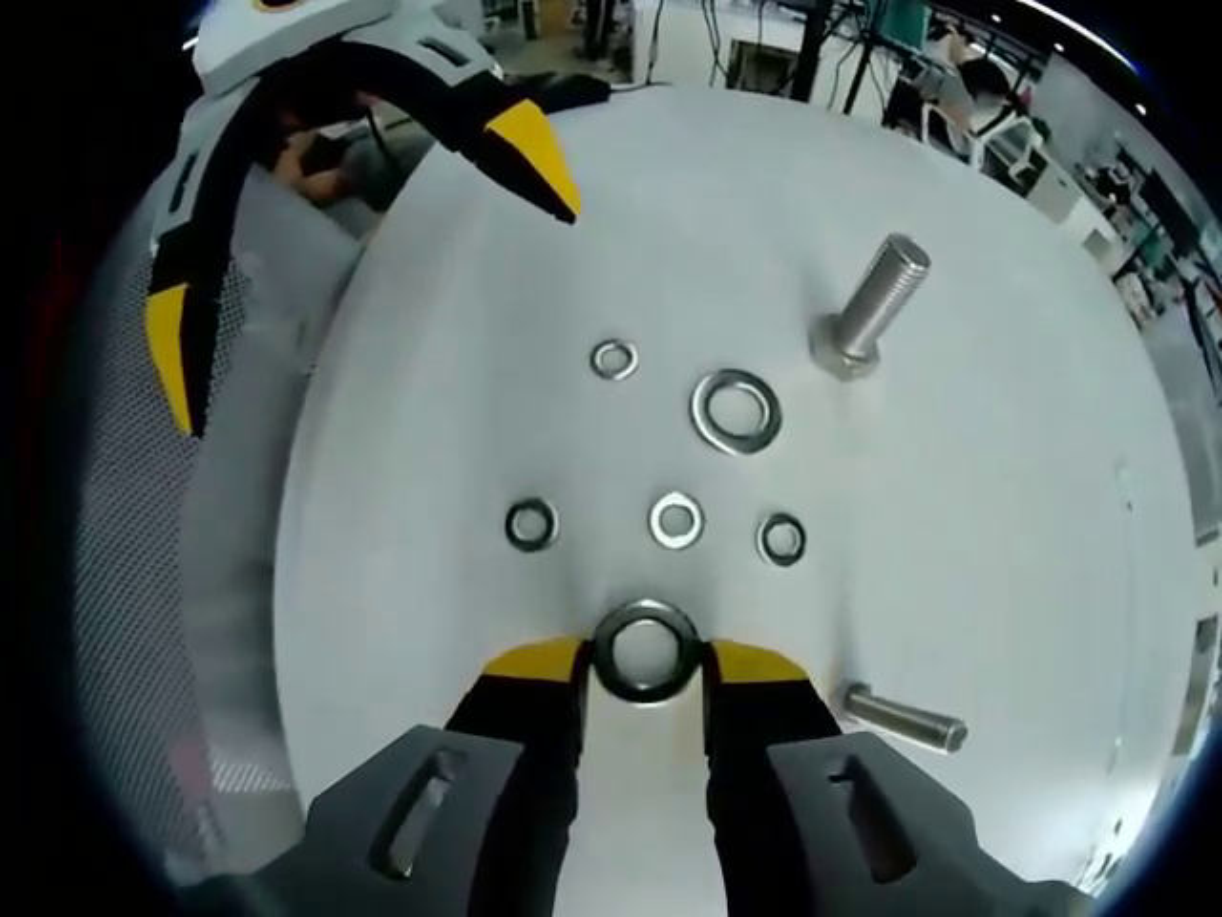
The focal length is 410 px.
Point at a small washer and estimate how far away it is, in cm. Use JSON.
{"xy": [676, 501], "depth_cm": 13.5}
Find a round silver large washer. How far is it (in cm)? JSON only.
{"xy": [732, 444], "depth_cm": 14.2}
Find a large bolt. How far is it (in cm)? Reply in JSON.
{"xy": [842, 339], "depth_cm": 14.4}
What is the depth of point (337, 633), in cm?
11.9
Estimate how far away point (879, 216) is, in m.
0.199
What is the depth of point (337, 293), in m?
0.183
